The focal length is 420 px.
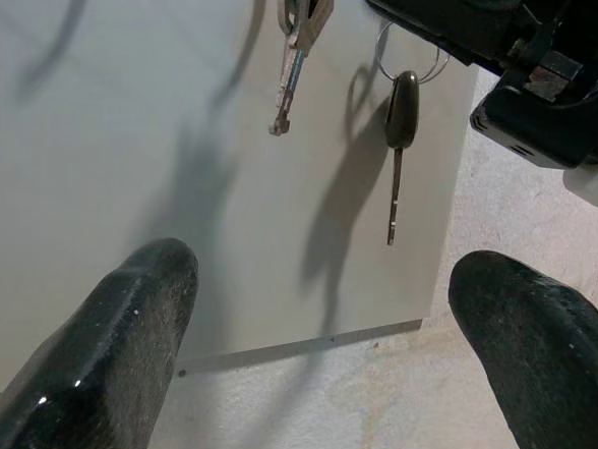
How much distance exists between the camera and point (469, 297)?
0.312 feet

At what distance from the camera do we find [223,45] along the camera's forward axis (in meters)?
0.16

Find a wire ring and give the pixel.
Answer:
[382,68]

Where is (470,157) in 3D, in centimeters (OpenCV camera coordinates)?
(9.9, -3.9, 23.8)

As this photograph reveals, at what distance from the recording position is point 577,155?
0.11 metres

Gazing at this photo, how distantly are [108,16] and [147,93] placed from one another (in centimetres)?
2.8

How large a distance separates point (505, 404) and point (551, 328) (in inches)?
0.88

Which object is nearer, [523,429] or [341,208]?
[523,429]

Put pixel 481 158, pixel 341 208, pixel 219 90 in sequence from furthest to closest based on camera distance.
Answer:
pixel 481 158, pixel 341 208, pixel 219 90

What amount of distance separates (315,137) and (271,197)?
3.4cm

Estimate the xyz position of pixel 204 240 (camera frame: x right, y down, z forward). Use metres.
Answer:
(-0.041, 0.007, 0.182)

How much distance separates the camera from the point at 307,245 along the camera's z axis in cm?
20.6

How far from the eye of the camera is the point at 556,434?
0.07 metres

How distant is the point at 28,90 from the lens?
5.53 inches

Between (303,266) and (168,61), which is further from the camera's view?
(303,266)

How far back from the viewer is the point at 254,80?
0.17m

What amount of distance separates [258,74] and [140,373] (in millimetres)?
135

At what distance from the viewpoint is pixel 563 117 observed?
0.347ft
